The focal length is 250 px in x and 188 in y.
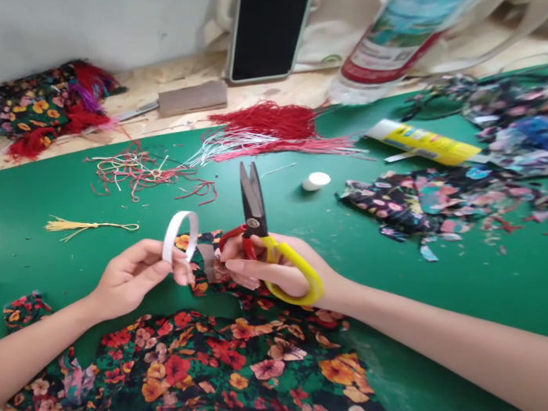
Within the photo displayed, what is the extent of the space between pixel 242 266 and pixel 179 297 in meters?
0.103

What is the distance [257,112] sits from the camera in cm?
38.1

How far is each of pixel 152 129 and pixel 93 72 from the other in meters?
0.169

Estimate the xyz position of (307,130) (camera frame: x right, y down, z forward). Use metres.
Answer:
(0.031, -0.116, 0.383)

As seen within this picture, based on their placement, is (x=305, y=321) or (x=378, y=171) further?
(x=378, y=171)

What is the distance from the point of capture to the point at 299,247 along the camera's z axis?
25.4cm

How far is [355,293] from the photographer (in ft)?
0.862

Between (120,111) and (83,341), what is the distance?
43.3 cm

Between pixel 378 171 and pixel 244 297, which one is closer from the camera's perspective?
pixel 244 297

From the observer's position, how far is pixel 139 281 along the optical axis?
0.621ft

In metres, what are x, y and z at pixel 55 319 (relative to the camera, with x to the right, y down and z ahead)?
(-0.191, 0.149, 0.170)

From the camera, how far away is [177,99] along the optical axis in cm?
37.7

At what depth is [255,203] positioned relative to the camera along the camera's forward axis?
203 mm

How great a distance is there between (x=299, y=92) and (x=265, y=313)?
371 mm

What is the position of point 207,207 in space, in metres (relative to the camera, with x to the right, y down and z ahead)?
(-0.072, 0.001, 0.326)

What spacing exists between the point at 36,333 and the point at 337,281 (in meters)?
0.290

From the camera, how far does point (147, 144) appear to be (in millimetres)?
340

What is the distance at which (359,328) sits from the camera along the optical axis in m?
0.296

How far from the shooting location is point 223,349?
0.793ft

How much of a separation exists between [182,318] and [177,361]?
56mm
